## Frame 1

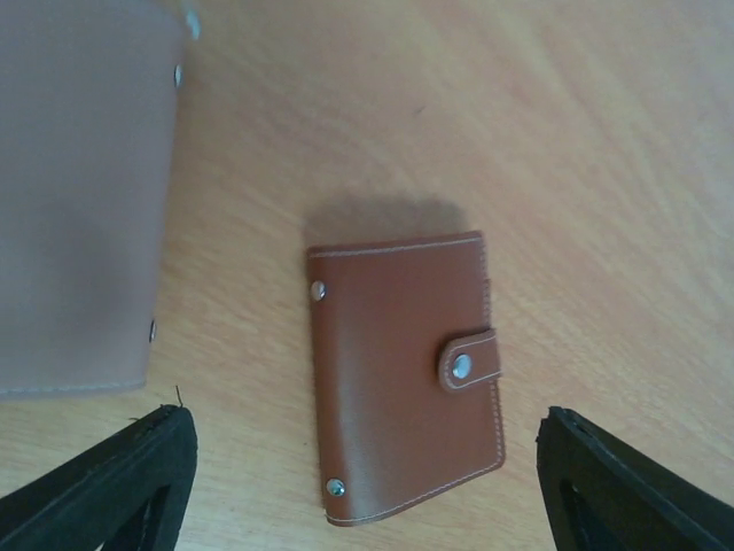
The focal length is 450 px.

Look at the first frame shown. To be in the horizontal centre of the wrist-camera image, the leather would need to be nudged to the right.
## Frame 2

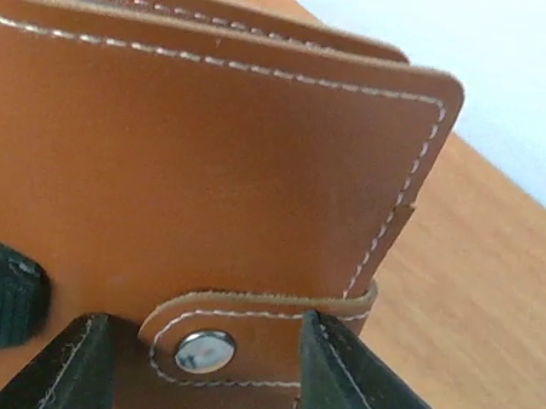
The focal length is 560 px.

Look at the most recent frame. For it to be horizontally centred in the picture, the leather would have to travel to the right.
